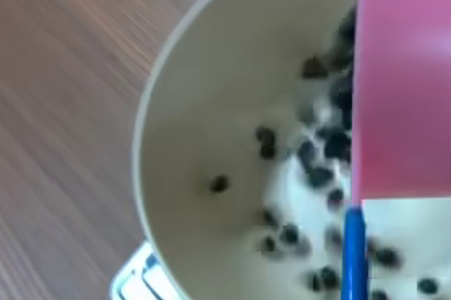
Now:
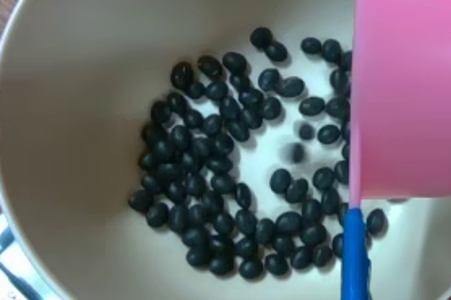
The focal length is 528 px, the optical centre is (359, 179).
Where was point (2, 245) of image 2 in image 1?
[148, 265]
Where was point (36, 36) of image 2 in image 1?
[173, 86]
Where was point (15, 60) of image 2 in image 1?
[157, 106]
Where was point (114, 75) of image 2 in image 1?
[236, 116]
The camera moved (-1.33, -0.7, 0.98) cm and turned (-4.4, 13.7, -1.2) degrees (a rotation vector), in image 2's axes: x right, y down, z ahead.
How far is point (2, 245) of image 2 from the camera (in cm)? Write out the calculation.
Match in image 1: (148, 265)
Lens distortion: too large to triangulate
Estimated depth: about 23.1 cm
